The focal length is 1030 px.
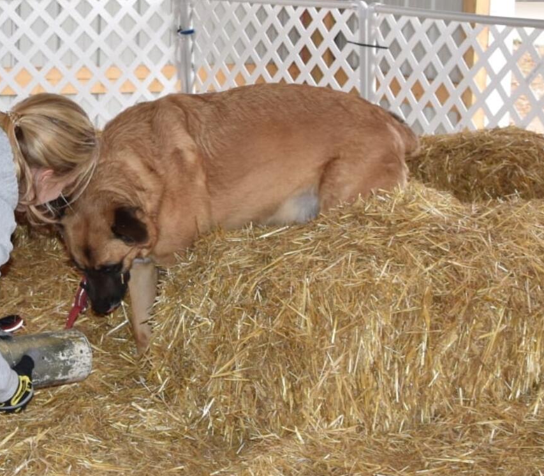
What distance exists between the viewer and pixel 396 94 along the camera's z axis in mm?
9621

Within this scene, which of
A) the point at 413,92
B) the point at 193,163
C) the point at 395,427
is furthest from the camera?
the point at 413,92

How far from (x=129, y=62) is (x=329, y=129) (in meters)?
5.97

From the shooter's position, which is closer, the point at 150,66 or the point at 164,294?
the point at 164,294

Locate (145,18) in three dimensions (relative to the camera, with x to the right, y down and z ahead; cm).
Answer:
(-113, -195, 915)

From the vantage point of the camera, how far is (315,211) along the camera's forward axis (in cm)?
472

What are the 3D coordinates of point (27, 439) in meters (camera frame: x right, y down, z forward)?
(-0.84, 0.69, 3.58)

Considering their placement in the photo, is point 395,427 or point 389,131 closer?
point 395,427

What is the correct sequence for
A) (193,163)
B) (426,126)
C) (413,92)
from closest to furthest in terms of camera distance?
(193,163) < (426,126) < (413,92)

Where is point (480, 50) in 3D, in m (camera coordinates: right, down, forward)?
(1.49, -1.34, 7.29)

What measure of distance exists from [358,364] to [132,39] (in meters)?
6.17

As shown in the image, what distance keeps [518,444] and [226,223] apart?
1685 mm

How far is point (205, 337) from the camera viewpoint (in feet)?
13.0

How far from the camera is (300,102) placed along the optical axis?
4678 mm

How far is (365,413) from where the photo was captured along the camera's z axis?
3.75 meters

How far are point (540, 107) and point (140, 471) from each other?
4.54 meters

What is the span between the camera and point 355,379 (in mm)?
3749

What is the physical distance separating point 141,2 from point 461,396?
298 inches

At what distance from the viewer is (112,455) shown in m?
3.58

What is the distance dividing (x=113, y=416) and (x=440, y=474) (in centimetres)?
126

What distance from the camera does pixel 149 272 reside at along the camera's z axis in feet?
14.8

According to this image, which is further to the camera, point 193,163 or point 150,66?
point 150,66

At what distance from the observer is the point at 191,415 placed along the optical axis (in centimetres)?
391
